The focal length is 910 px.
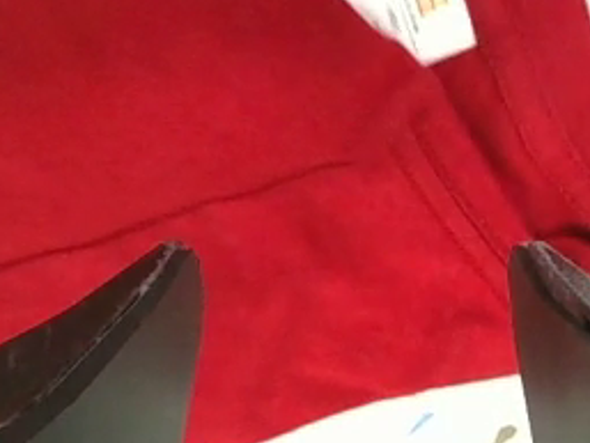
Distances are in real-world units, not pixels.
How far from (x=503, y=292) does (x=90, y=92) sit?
0.127m

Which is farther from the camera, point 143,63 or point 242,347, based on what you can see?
point 242,347

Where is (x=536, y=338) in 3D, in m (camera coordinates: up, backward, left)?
(-0.017, -0.131, -0.035)

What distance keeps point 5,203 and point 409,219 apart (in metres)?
0.097

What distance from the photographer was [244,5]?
0.184m

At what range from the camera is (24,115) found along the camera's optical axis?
19.1 centimetres

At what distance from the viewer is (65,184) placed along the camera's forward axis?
20.4cm

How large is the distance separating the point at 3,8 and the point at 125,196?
52mm

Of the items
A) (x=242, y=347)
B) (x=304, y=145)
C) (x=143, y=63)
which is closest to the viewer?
(x=143, y=63)

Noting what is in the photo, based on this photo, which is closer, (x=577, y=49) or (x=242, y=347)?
(x=577, y=49)

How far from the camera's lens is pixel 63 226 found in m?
0.212

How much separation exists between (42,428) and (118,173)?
128 mm

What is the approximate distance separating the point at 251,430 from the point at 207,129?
0.108m

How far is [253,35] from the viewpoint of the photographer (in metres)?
0.188

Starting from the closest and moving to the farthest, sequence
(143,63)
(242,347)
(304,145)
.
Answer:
(143,63), (304,145), (242,347)

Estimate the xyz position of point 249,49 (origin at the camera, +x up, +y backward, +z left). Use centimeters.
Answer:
(3.7, -19.0, 1.0)

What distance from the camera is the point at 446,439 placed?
302mm

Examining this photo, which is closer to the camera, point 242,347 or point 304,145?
point 304,145

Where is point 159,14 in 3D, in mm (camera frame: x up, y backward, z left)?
(42, -182, 27)

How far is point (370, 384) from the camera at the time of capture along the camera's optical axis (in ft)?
0.881

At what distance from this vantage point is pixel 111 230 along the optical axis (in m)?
0.215

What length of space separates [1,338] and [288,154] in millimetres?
85

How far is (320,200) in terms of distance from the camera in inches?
8.69
